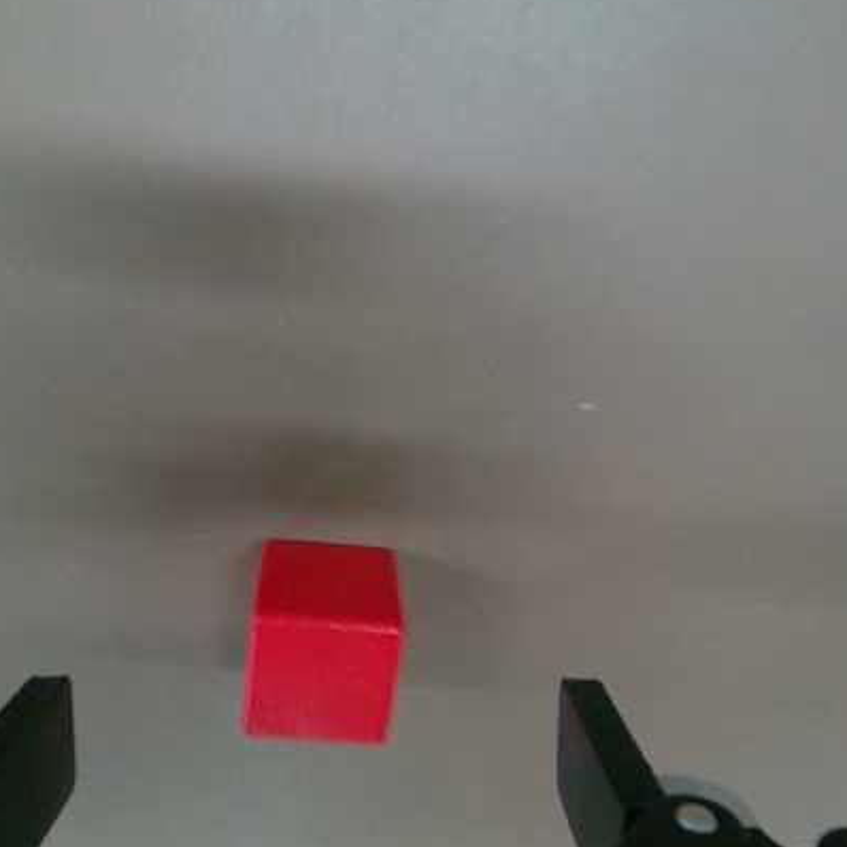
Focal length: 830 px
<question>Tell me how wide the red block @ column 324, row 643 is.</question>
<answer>~2.0 inches</answer>
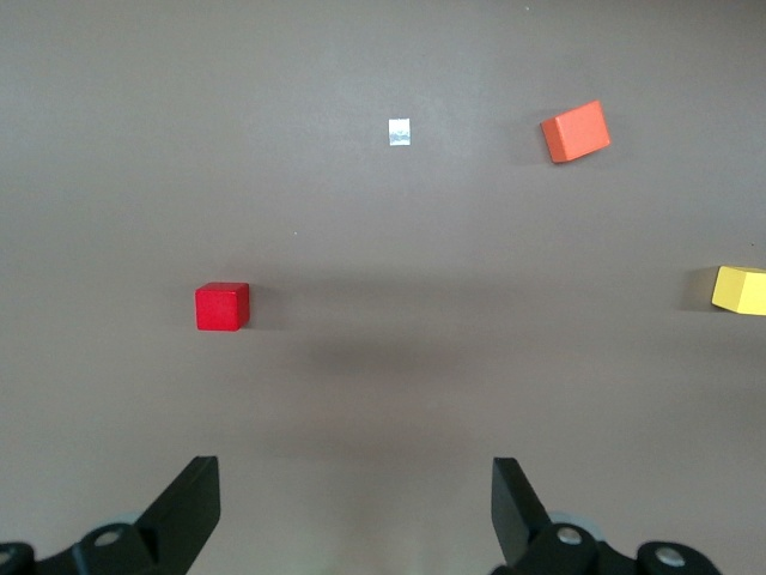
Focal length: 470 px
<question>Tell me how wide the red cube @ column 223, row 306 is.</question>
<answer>~2.4 inches</answer>
